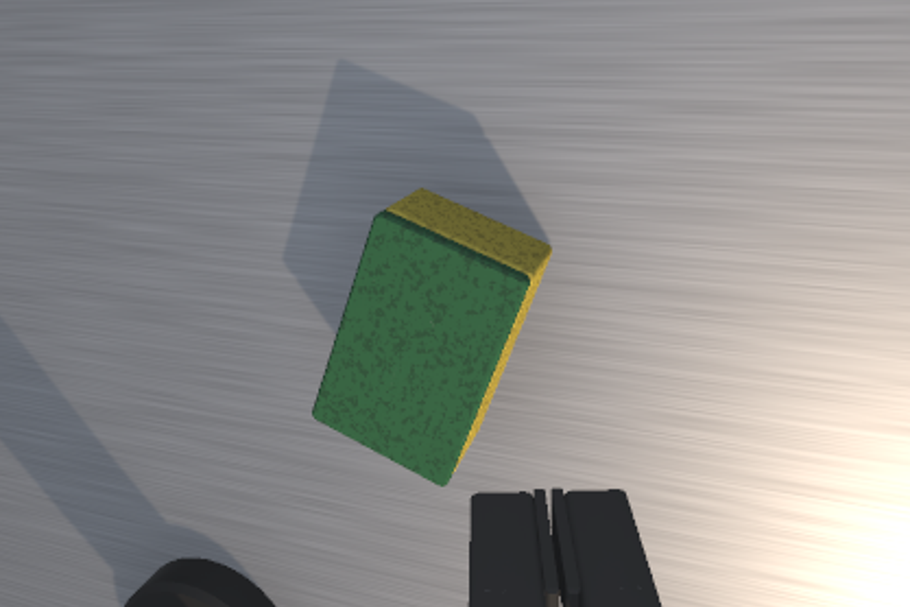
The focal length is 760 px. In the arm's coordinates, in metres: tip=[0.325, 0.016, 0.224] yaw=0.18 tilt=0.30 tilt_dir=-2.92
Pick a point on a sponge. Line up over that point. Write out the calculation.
Sponge: pixel (428, 330)
Spot straight below the gripper: (629, 280)
Offset right in the picture ≈ -0.061 m
Offset up in the picture ≈ -0.008 m
Picture right, in the arm's axes = (cos(yaw), sin(yaw)) = (cos(0.18), sin(0.18)) = (0.984, 0.179)
Picture up, in the arm's axes = (-sin(yaw), cos(yaw)) = (-0.179, 0.984)
Move = offset right · picture right + offset up · picture up = -0.061 · (0.984, 0.179) + (-0.008) · (-0.179, 0.984) = (-0.059, -0.019) m
New position = tip + move = (0.325, 0.016) + (-0.059, -0.019) = (0.266, -0.003) m
Distance to move = √((-0.059)² + (-0.019)²) = 0.062 m
Already lined up (within 0.02 m)? 0.062 ≥ 0.02, so no
